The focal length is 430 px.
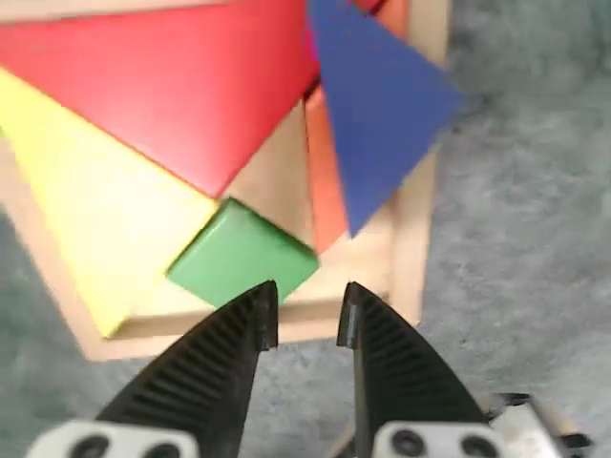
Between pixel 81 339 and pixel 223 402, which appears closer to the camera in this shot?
pixel 223 402

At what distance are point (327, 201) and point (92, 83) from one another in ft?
0.23

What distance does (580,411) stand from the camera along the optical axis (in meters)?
0.21

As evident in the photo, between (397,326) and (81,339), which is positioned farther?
(81,339)

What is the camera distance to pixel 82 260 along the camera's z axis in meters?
0.14

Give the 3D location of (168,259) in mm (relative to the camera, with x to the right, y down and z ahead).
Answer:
(-41, 11, 136)

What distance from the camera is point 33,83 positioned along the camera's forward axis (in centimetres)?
10.4

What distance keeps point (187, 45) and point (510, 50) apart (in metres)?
0.08

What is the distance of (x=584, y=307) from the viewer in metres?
0.17

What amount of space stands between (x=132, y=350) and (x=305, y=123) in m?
0.11

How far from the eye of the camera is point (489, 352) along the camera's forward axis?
182mm

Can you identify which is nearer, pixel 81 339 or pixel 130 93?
pixel 130 93

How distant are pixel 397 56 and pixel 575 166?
7.7cm

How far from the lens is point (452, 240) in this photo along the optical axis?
150 millimetres

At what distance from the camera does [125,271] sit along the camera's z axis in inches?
5.44

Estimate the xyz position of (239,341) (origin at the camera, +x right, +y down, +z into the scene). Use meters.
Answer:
(-0.014, 0.028, 0.102)

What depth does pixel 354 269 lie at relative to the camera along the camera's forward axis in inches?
5.93
